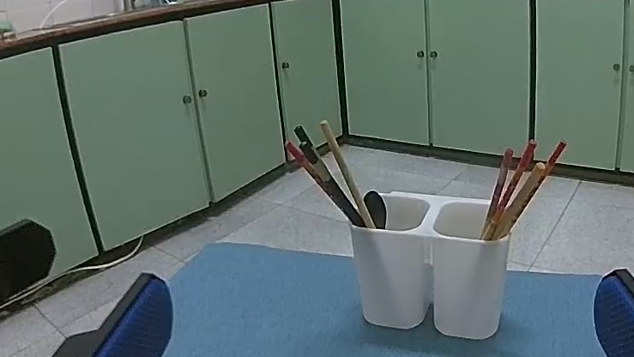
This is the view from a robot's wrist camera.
If we cropped this photo down to only its left half, would the white two-compartment utensil holder at <427, 259> still be in it? Answer in JSON.
=> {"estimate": "no"}
Is the white two-compartment utensil holder at <427, 259>'s pixel x-coordinate greater than half the image width? Answer in JSON.
=> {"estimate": "yes"}
